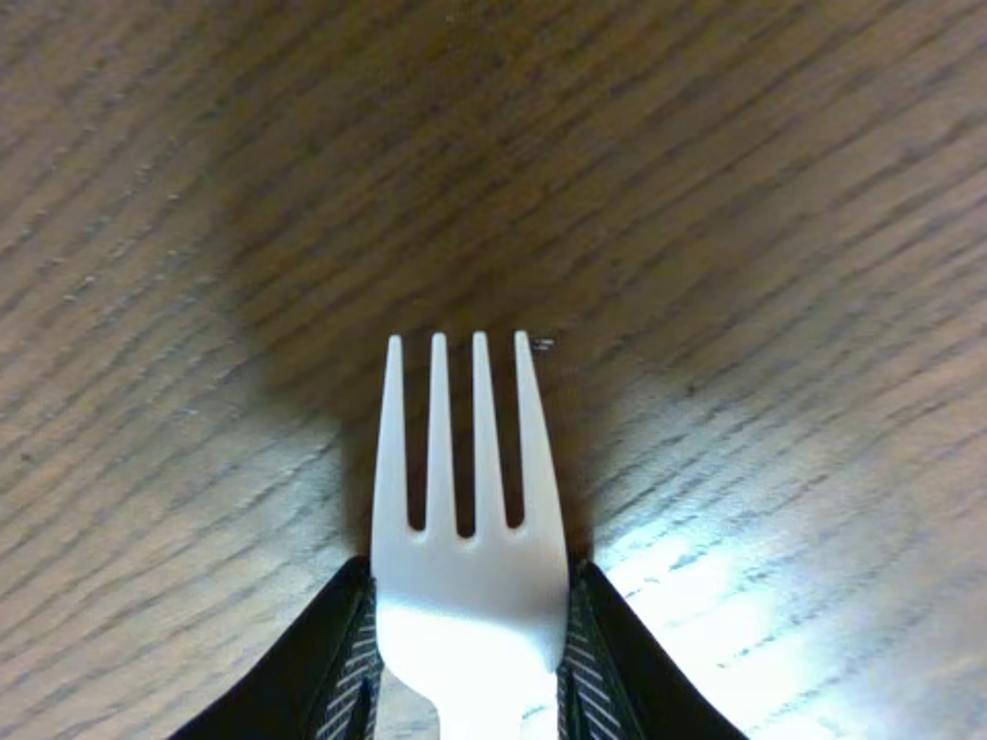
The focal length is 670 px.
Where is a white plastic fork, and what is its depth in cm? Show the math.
Location: (469, 593)
Opposite edges: (373, 535), (562, 535)
Span in pixels = 562 − 373 = 189 px
True span ≈ 2.5 cm
Depth = focal length × true span ÷ span in pixels = 670 × 2.5 ÷ 189 = 8.9 cm
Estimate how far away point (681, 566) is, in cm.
9.1
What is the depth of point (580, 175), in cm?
7.4
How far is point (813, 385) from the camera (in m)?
0.080
